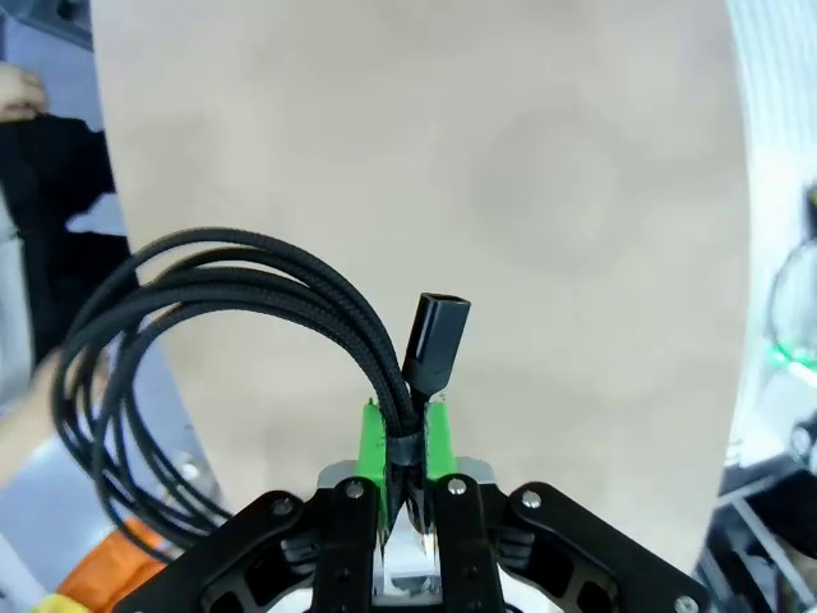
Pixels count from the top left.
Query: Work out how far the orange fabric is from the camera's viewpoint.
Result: 1.103 m.
